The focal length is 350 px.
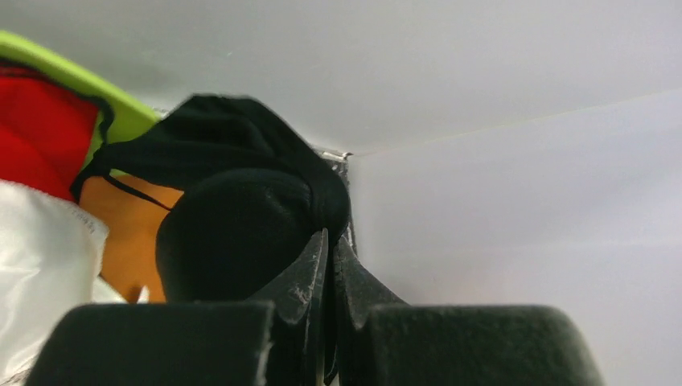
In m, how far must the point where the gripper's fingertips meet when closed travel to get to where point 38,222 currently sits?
0.204

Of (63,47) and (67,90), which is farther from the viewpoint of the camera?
(63,47)

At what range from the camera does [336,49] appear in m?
0.354

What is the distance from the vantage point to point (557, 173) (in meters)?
0.643

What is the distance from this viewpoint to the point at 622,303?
0.587 meters

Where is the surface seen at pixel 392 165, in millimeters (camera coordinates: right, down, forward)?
(133, -72, 808)

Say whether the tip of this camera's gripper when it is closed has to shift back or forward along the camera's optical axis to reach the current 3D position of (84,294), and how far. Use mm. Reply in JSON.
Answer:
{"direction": "forward", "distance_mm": 98}

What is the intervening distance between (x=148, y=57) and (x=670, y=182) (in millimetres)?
770

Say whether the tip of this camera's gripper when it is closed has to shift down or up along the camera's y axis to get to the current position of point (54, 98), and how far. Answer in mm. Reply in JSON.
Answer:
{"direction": "up", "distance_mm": 90}

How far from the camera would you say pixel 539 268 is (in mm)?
652

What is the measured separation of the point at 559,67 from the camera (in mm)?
478

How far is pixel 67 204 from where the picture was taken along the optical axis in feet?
0.838

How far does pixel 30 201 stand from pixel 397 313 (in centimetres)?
27.8

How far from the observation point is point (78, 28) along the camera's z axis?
0.867ft

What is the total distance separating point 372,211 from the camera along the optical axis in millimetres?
827

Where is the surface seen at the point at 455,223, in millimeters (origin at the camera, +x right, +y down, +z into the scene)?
(254, 58, 731)

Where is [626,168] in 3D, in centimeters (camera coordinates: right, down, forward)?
(50.5, -4.8, 59.2)

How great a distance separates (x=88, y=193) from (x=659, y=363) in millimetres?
830

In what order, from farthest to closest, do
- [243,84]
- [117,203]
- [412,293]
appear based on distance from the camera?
[412,293], [243,84], [117,203]

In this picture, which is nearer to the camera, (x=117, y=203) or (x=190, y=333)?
(x=190, y=333)

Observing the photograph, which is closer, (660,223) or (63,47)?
(63,47)

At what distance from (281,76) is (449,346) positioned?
0.399 meters

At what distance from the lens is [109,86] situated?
276mm

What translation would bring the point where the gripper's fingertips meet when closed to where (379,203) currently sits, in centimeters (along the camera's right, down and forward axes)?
(10.6, -0.1, 67.0)

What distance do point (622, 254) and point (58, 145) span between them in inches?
31.13

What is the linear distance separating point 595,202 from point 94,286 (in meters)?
0.742

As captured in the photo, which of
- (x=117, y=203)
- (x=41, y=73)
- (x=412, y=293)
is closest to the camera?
(x=41, y=73)
